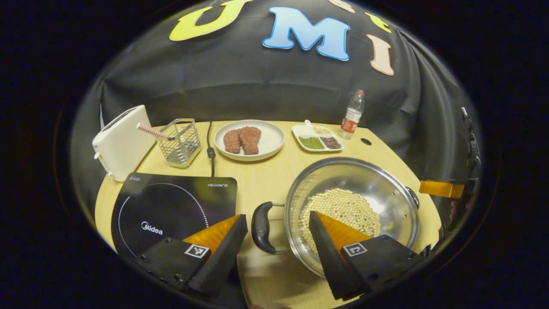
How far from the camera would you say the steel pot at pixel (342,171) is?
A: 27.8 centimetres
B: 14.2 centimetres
A
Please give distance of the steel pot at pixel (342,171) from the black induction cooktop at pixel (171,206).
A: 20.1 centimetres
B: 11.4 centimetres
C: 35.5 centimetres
C
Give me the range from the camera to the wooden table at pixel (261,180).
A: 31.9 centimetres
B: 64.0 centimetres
A
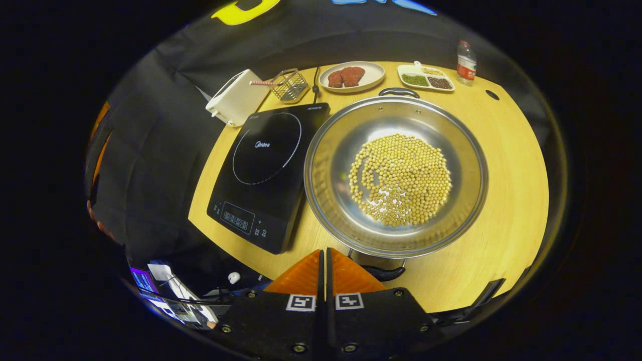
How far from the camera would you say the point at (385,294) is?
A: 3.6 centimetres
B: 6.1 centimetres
B
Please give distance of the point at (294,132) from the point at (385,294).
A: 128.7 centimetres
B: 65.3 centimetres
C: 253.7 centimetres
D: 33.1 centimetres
D
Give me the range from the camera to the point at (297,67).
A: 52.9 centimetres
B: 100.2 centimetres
A
